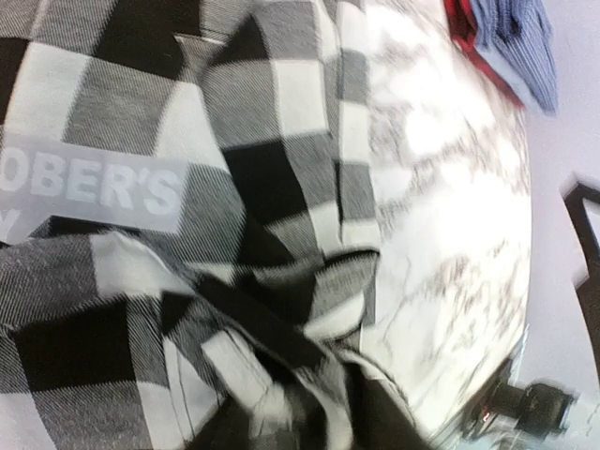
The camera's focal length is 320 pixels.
Let me know the depth of pixel (82,101). Report lengths in cm. 9.0 cm
Let me know the depth of pixel (216,234). Report lengths in cm. 11.3 cm
Let me know the depth of pixel (441,60). Report lengths in cm. 27.0 cm
Let me know the depth of pixel (137,161). Report lengths in cm. 10.5 cm
Let me know the depth of pixel (129,313). Report lengths in cm. 9.0 cm
Let me know the depth of pixel (502,425). Report lengths in cm. 36.7 cm
Quick check: how far is pixel (502,425) from pixel (441,60), in cm? 51.8 cm
